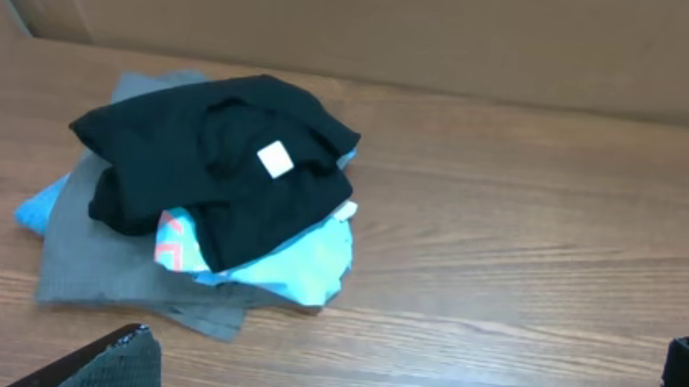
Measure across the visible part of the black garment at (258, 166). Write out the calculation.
Physical size ≈ 27.6 cm
Opposite edges: (93, 201), (353, 147)
Size in pixels = √((353 - 93)² + (201 - 147)²) = 266 px
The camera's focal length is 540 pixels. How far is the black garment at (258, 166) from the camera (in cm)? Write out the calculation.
Depth = focal length · physical size / size in pixels = 540 · 27.6 / 266 = 56.0 cm
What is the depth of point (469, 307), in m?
0.649
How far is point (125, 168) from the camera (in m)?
0.482
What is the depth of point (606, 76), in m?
0.809
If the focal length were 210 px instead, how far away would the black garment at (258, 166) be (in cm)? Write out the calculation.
Depth = focal length · physical size / size in pixels = 210 · 27.6 / 266 = 21.8 cm
